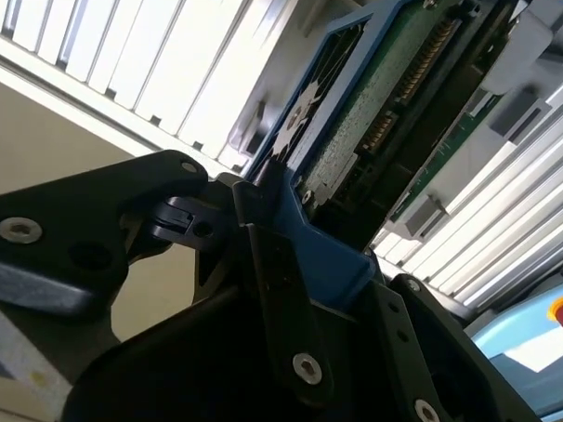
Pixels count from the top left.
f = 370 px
Find the depth of the blue bracket at (331, 257). (Unit: centimeters) Leave out the unit. Answer: 11.2
How far away does pixel (102, 26) sit from the point where this was shot in centimeters? Leave out the unit. Answer: 27.7
Is the separation between pixel (559, 295) and the camera under 50 cm? Write 1 for yes and 0 for no. Answer: 1
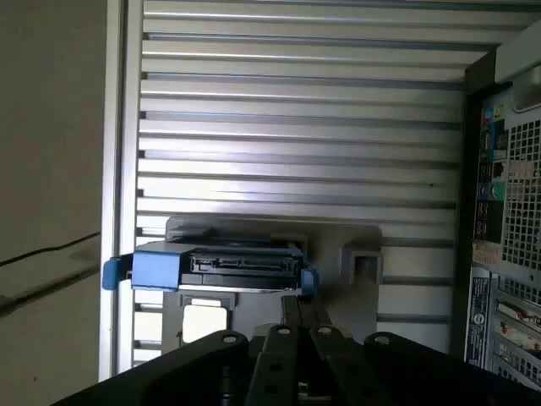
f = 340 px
Find the depth of the disk at (237, 265). (Unit: centimeters) Leave out the unit. Answer: 18.9
How far away does pixel (88, 50) sit from the point where this was shot in centimeters? Leave out the unit. Answer: 111.8
Is the separation between pixel (407, 212) and the camera under 60 cm? Write 1 for yes and 0 for no. Answer: 1
